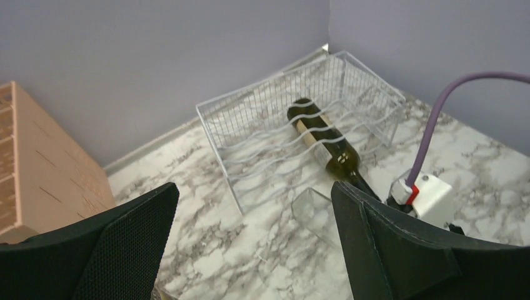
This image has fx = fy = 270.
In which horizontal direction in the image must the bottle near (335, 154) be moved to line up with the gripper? left
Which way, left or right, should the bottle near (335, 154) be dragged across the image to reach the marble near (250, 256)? left
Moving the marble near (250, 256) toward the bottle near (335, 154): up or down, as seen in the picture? up
